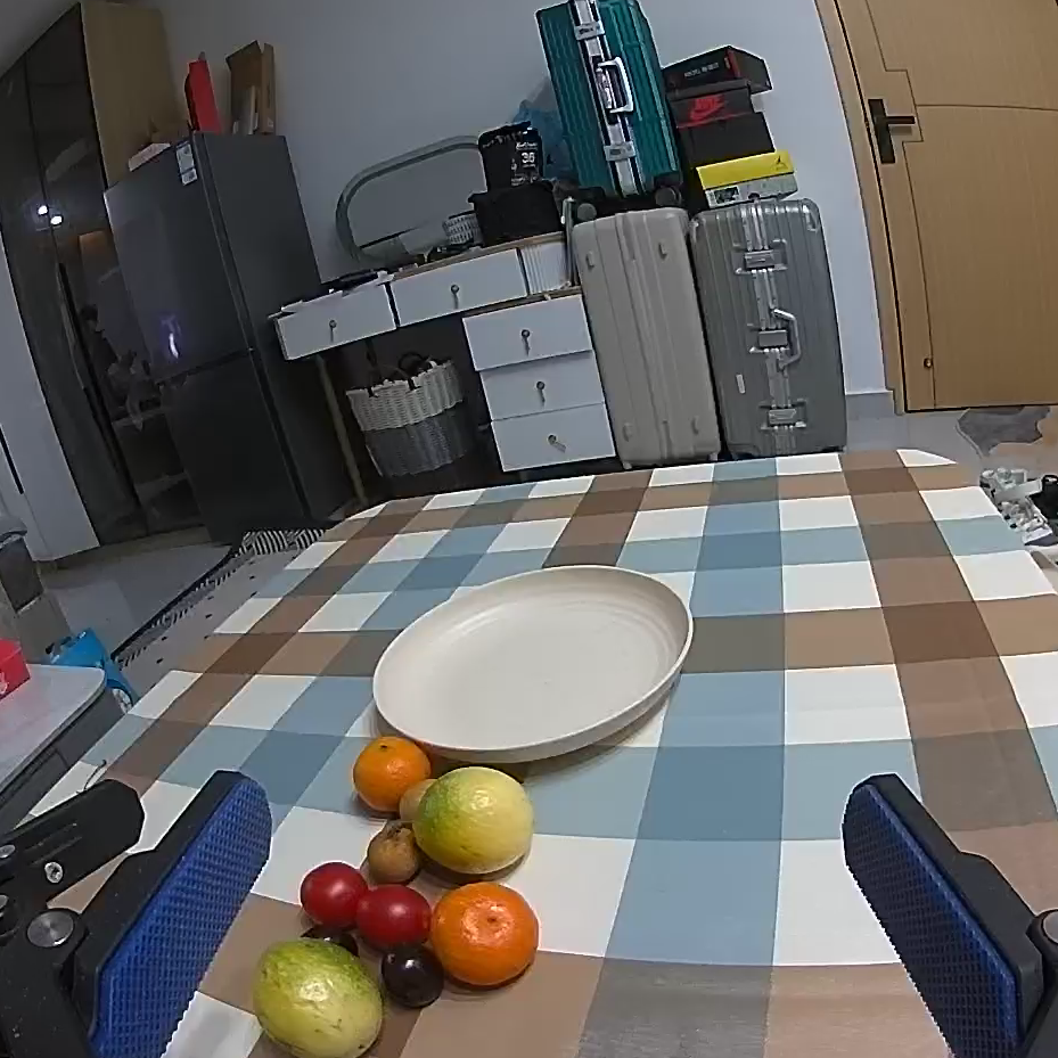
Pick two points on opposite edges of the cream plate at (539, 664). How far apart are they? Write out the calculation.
Real size ≈ 20.5 cm
Edges: (376, 705), (691, 626)
Size in the image = sqrt((691 - 376)^2 + (705 - 626)^2) = 325 px
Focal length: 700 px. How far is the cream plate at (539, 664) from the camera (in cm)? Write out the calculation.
Distance from the camera = focal length * real size / size in the image = 700 * 20.5 / 325 = 44.2 cm
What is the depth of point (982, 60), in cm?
156.9
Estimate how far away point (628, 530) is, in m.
0.64
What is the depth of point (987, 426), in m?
2.07
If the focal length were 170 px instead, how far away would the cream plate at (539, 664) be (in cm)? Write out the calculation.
Distance from the camera = focal length * real size / size in the image = 170 * 20.5 / 325 = 10.7 cm
